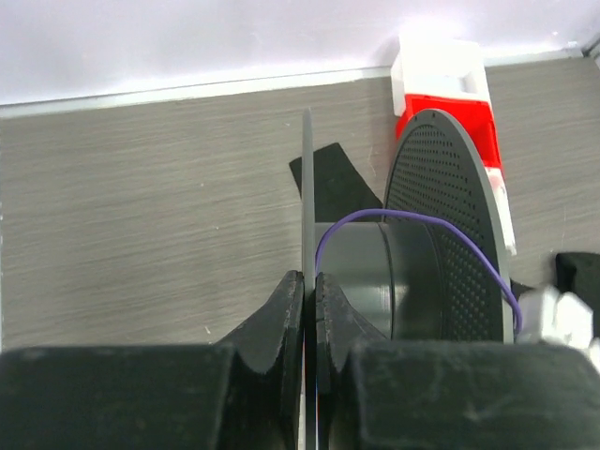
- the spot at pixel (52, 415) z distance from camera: 3 centimeters.
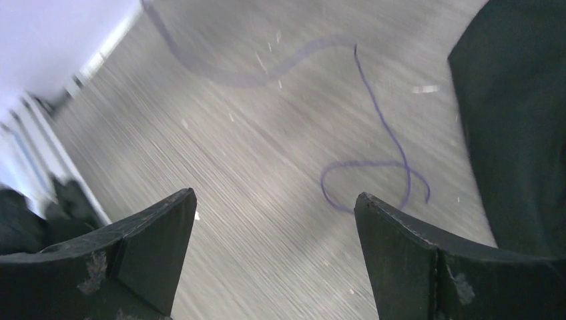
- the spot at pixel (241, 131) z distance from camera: 36 centimeters.
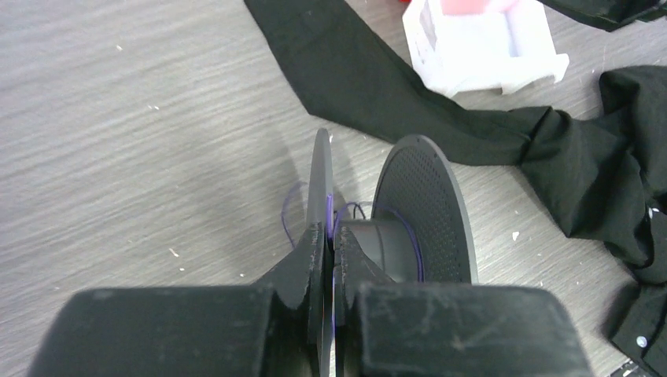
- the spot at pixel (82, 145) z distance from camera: 32 centimeters.
